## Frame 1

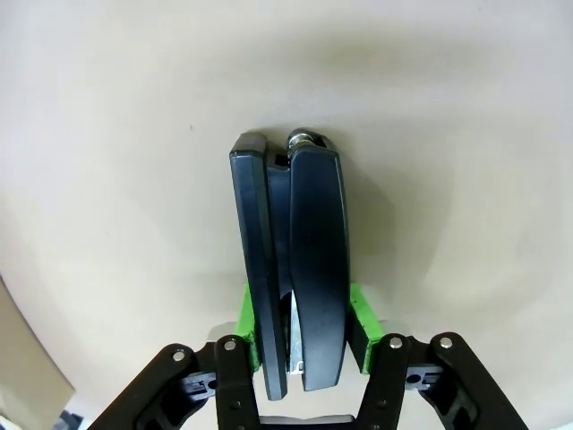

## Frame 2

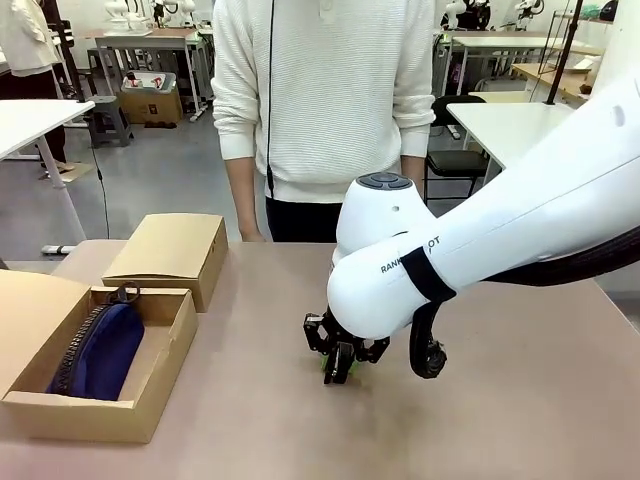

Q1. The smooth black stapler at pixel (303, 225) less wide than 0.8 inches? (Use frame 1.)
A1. No

